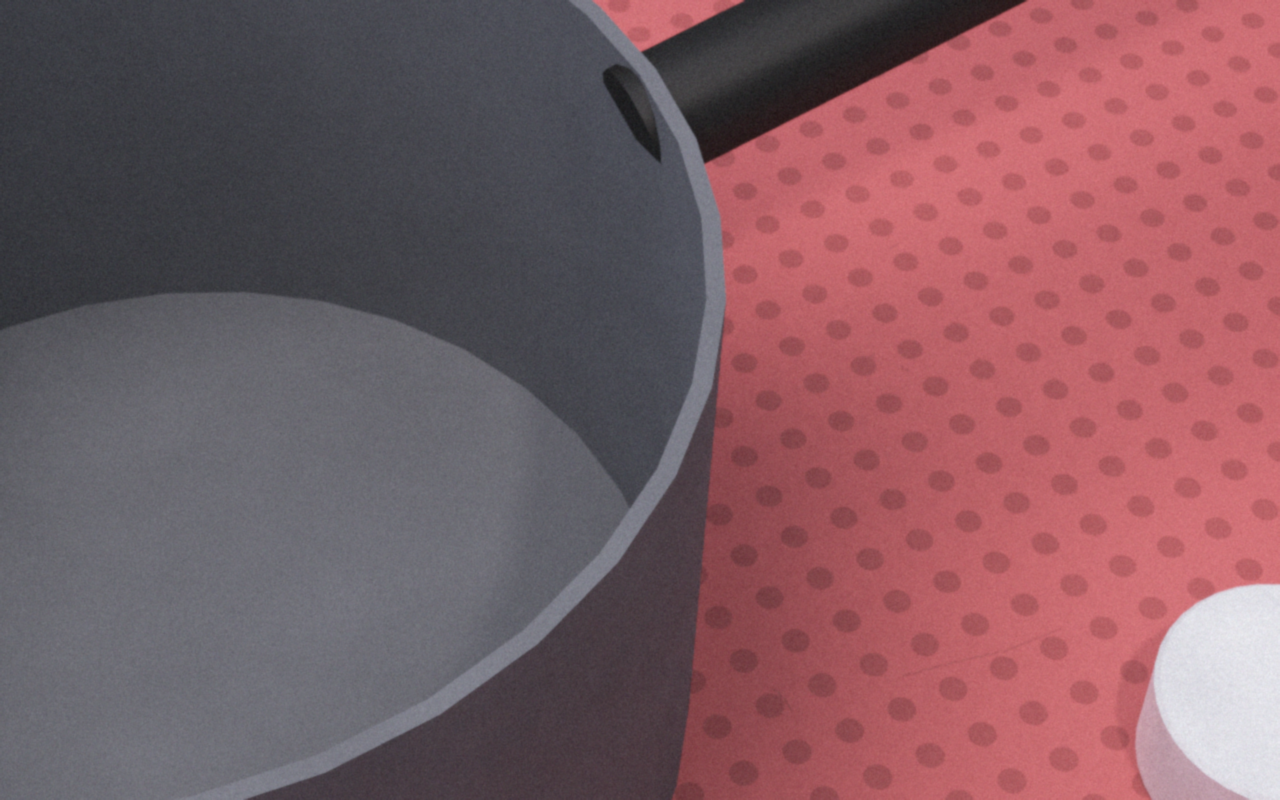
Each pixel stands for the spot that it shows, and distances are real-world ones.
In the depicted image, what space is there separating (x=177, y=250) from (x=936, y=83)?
0.580ft

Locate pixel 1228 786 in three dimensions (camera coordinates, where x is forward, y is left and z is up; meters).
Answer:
(0.453, -0.102, -0.067)

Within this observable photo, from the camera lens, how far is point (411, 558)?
1.658ft

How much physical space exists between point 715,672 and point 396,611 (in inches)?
2.42

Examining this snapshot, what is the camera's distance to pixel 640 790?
1.442ft

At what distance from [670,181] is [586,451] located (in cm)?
10.4

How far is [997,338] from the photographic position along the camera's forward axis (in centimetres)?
54.7

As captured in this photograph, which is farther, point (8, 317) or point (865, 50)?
point (8, 317)

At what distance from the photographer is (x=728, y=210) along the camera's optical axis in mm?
570

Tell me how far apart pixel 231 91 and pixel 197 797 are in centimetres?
19.7

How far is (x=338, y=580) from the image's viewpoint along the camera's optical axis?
50.2cm

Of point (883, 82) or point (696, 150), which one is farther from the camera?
point (883, 82)

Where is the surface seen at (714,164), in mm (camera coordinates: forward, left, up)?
(579, -16, 52)

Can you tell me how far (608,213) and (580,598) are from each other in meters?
0.118

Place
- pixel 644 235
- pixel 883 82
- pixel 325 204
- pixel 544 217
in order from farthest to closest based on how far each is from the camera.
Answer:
pixel 883 82
pixel 325 204
pixel 544 217
pixel 644 235

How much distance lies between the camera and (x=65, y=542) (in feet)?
1.664

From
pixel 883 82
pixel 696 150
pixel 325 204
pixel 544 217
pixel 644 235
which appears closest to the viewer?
pixel 696 150

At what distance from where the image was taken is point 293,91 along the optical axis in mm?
503

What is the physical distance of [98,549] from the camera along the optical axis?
0.506 metres

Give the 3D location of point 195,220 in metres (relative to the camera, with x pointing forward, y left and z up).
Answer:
(0.532, 0.090, 0.036)

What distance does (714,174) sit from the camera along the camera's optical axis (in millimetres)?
577

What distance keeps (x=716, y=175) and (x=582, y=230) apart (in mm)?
102

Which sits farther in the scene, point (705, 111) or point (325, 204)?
point (325, 204)
